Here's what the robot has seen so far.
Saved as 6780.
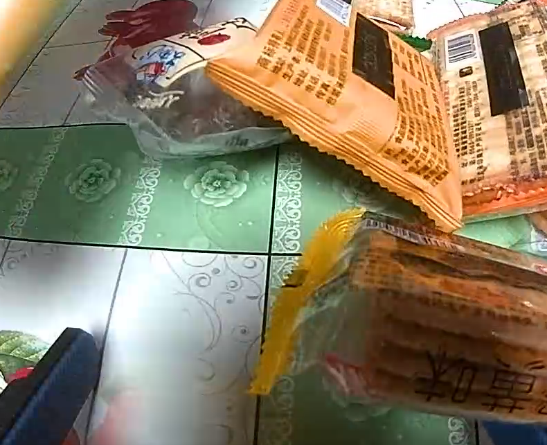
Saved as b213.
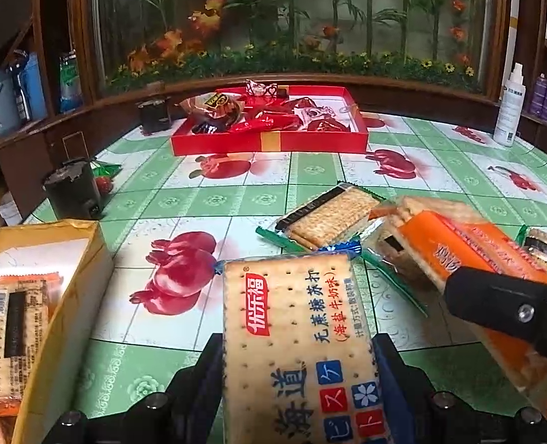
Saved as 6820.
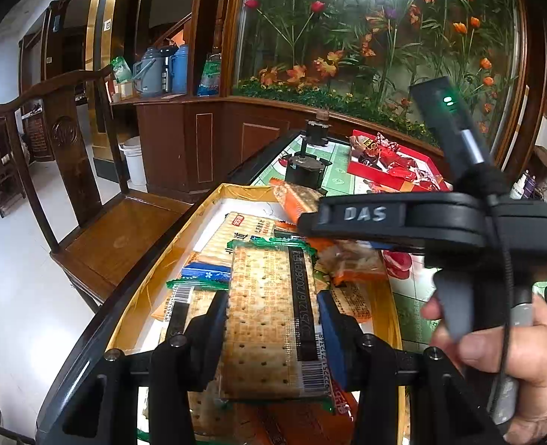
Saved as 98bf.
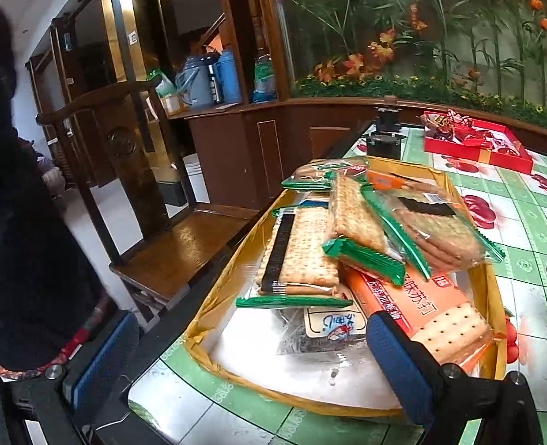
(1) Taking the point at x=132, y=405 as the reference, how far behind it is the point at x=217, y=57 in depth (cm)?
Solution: 136.0
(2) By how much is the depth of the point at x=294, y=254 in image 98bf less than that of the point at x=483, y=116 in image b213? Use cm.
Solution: 93.8
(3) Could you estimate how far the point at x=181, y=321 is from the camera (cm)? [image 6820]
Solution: 11.4
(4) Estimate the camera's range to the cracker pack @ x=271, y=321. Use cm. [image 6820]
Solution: 9.9
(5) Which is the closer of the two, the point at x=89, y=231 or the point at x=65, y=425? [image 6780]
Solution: point at x=65, y=425
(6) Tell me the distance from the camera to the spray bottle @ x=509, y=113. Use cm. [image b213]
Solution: 44.0
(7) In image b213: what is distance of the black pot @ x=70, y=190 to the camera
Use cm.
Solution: 26.1
